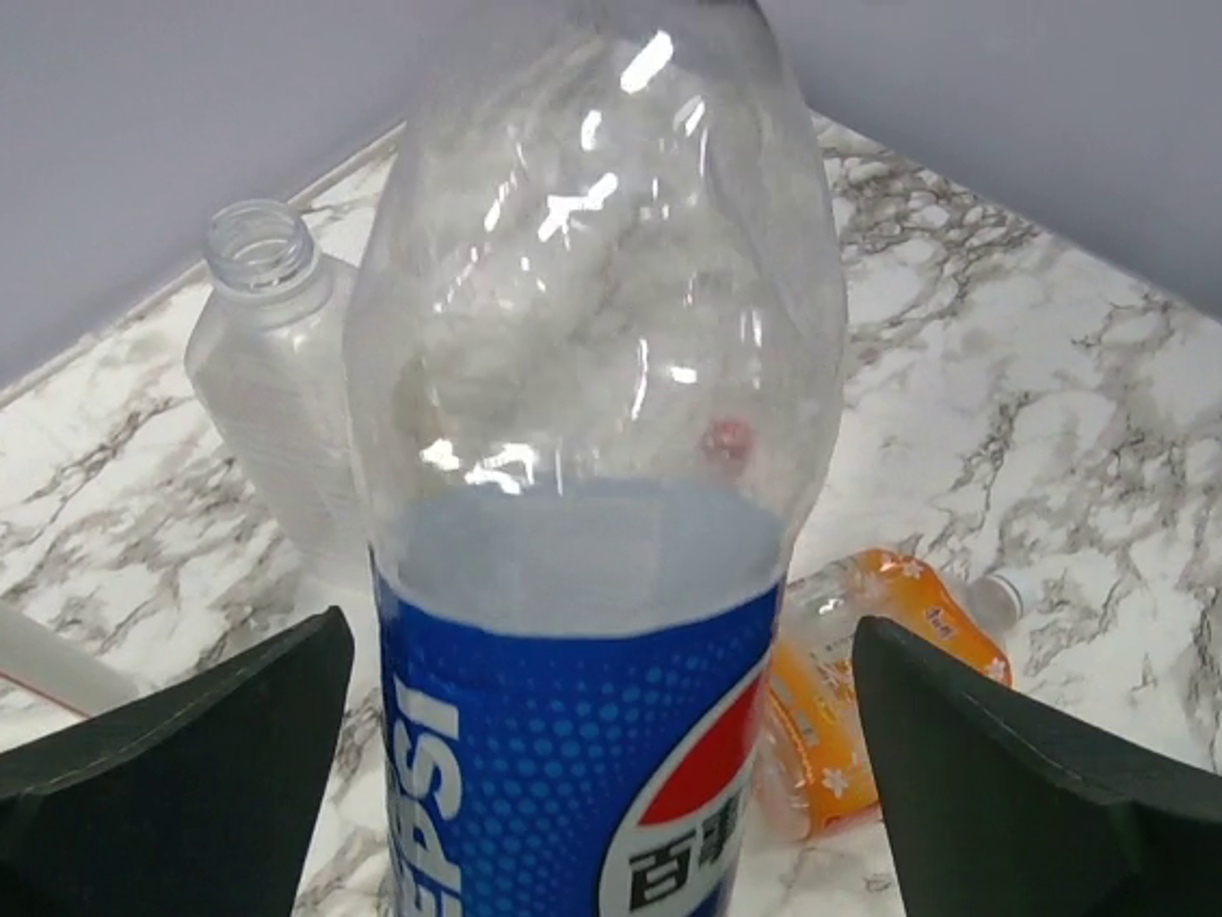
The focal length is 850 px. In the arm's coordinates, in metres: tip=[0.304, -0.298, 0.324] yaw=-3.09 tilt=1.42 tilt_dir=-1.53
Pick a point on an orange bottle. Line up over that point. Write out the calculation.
Orange bottle: at (816, 788)
Spot straight below the gripper: (600, 895)
Error right in the picture ~ 0.095 m
Error up in the picture ~ 0.034 m
Picture right, in the arm's axes = (cos(yaw), sin(yaw)) = (cos(-3.09), sin(-3.09)) = (-0.999, -0.052)
Picture up, in the arm's axes = (-sin(yaw), cos(yaw)) = (0.052, -0.999)
Move = error right * picture right + error up * picture up = 0.095 * (-0.999, -0.052) + 0.034 * (0.052, -0.999) = (-0.093, -0.039) m
Target = tip + move = (0.304, -0.298) + (-0.093, -0.039) = (0.211, -0.337) m
Length of the move = sqrt((-0.093)**2 + (-0.039)**2) = 0.101 m
Lined up before the move (within 0.02 m)? 0.101 >= 0.02, so no
